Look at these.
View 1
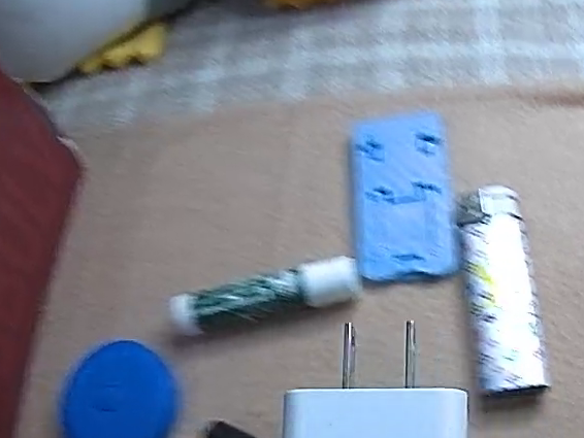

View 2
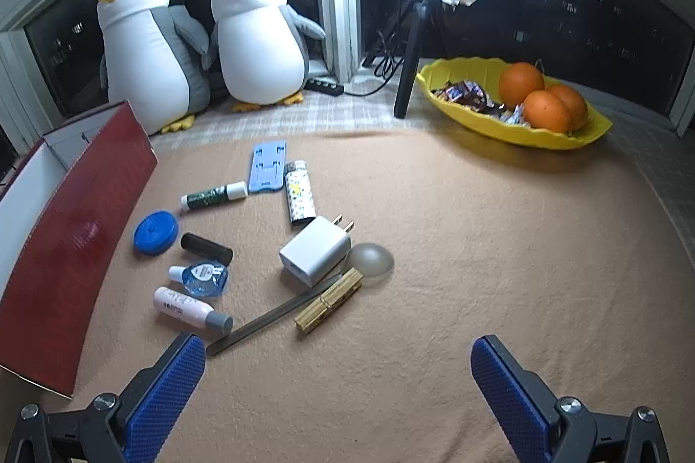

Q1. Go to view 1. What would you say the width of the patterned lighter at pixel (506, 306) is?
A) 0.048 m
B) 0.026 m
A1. B) 0.026 m

